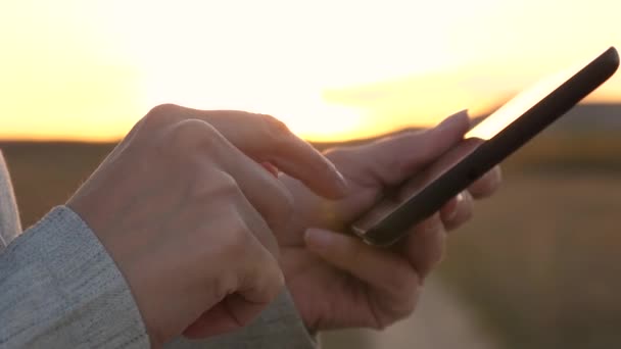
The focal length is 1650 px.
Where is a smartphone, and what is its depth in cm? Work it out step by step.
Pixel: (482, 151)
Endpoints: (362, 237), (617, 53)
Size in pixels = sqrt((617 - 362)^2 + (237 - 53)^2) = 314 px
Physical size: about 14.2 cm
Distance from the camera = focal length * physical size / size in pixels = 1650 * 14.2 / 314 = 74.6 cm
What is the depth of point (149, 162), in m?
0.629
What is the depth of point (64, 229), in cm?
60.8
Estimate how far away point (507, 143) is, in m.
0.728
